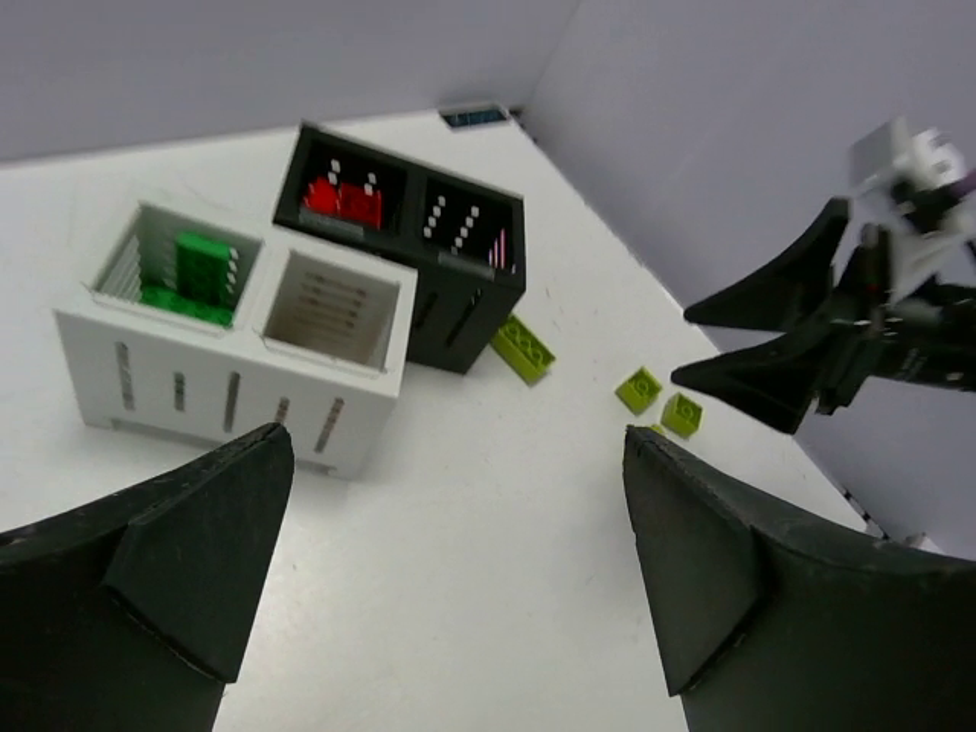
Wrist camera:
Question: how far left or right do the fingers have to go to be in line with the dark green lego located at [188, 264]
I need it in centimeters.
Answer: I need to move sideways to line up with the dark green lego located at [188, 264], and the move is 18.4 cm to the left.

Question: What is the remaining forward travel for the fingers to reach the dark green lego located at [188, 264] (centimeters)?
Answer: Measured along the approach axis, the fingertips are short of the dark green lego located at [188, 264] by 21.6 cm.

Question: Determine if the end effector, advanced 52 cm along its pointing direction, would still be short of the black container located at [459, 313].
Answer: Nope.

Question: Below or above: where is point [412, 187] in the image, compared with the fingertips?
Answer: Point [412, 187] appears above the fingertips in the image.

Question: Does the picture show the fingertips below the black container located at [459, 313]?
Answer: Yep.

